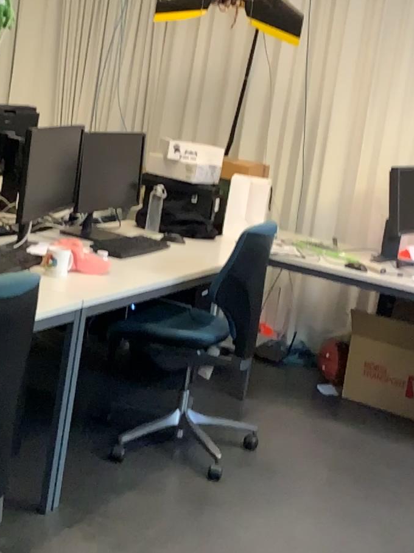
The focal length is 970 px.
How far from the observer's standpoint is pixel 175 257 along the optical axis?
408 centimetres

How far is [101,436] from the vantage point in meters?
4.05

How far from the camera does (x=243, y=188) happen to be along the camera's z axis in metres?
4.96

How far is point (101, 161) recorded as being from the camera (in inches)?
181

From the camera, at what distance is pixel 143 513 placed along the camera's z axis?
3.49 meters

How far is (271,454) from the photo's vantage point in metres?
4.21

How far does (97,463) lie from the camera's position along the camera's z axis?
151 inches

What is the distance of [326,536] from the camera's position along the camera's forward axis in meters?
3.53

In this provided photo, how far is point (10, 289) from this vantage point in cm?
251
